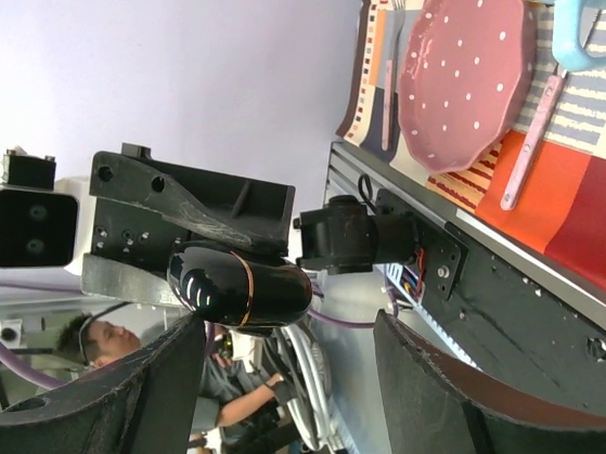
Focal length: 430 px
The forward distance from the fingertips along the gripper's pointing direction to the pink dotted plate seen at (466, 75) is 335 millimetres.
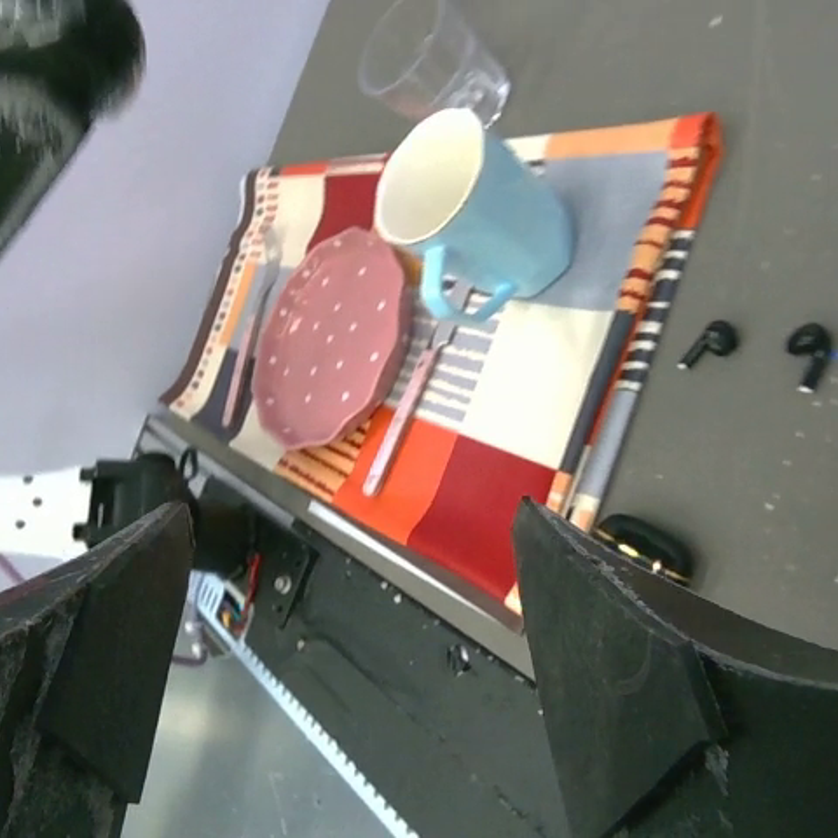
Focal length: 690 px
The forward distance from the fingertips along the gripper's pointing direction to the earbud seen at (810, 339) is 149 millimetres.
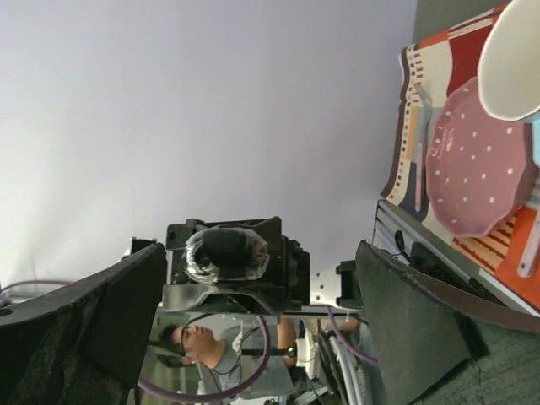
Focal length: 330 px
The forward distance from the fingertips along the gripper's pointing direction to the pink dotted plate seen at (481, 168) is 208 millimetres.
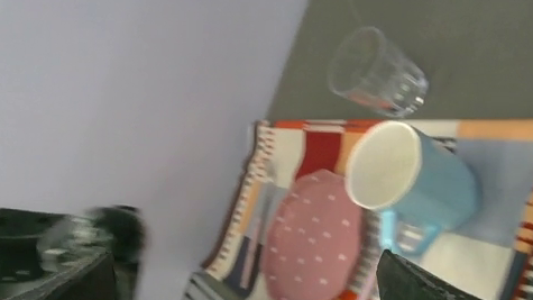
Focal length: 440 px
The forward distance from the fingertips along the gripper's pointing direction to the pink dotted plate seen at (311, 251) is 248 millimetres.
